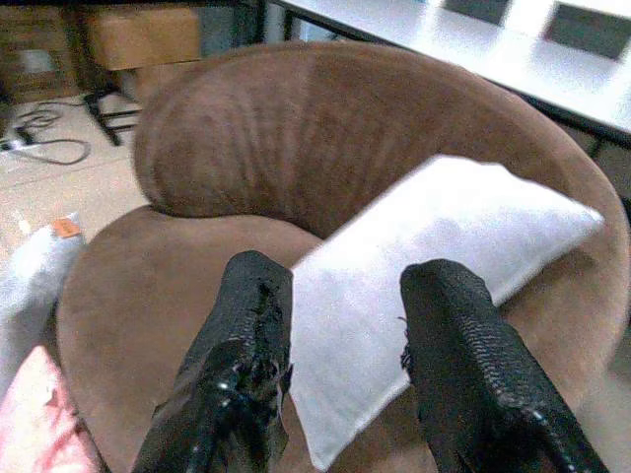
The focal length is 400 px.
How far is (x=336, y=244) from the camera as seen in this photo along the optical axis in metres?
0.536

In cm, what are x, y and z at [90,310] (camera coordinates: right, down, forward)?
(-35.0, 11.7, 60.7)

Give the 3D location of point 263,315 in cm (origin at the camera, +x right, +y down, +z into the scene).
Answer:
(-0.9, 1.4, 6.8)

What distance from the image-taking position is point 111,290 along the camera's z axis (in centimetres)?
63.3

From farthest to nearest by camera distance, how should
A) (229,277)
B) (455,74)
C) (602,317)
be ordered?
1. (455,74)
2. (602,317)
3. (229,277)

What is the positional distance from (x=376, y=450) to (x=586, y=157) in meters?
0.509

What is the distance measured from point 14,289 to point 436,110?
2.463 ft

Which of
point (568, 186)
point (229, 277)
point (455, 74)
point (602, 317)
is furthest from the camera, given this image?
point (455, 74)

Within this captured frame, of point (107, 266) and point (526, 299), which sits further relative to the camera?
point (107, 266)

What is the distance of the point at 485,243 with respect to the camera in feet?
1.425

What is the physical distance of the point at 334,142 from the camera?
2.490 ft

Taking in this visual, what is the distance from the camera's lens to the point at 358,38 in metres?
0.916

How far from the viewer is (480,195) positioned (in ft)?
1.522

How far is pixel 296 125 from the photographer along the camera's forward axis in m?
0.779

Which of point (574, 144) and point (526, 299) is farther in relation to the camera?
point (574, 144)

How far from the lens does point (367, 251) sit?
19.20 inches

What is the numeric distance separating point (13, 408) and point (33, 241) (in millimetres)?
313

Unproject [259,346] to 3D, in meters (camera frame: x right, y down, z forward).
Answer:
(-0.009, 0.018, 0.063)

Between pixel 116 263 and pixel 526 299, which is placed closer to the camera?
pixel 526 299

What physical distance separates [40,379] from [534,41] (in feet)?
4.498

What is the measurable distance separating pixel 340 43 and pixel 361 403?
0.669 m

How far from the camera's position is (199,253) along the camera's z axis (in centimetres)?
72.1

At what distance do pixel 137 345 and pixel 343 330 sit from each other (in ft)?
1.022
